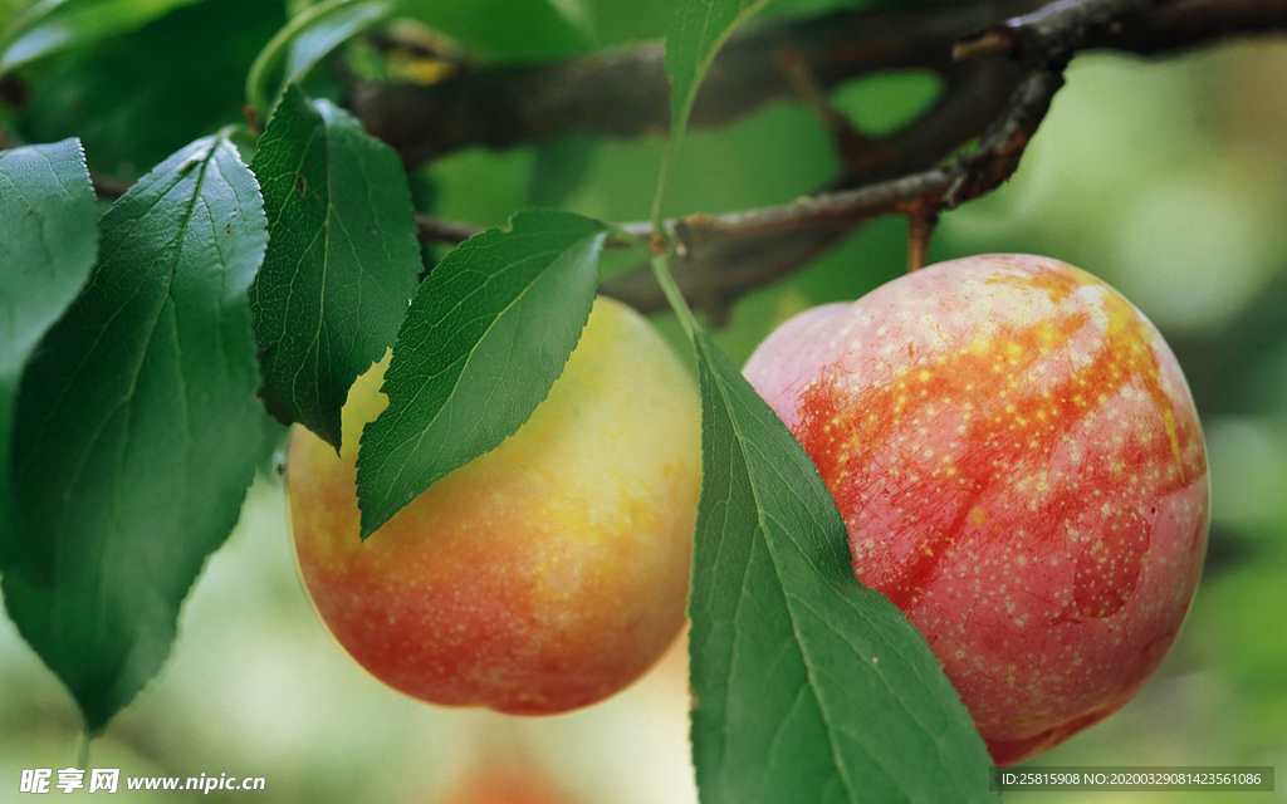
3D distance between the green leaf @ (327,258) and the spot at (135,427): 0.029 metres
the green leaf @ (327,258) depth estimate: 0.144 metres
the yellow and red plum @ (1008,479) depth: 0.142 metres
proximity winner the leaf stem @ (675,293) vs the spot at (284,219): the spot at (284,219)
range to the spot at (444,641): 0.159 metres
viewer distance to the spot at (135,427): 0.128 metres
camera-to-spot at (78,588) distance: 0.125 metres
